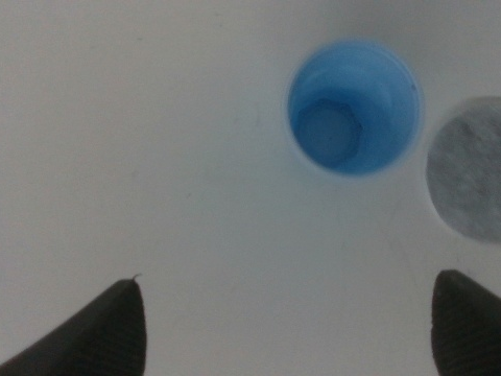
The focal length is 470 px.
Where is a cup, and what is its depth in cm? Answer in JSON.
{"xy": [354, 108], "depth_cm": 30.2}
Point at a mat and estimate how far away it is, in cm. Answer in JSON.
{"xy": [493, 169], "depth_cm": 30.9}
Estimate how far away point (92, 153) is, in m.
0.303
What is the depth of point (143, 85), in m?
0.307
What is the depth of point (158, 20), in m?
0.310
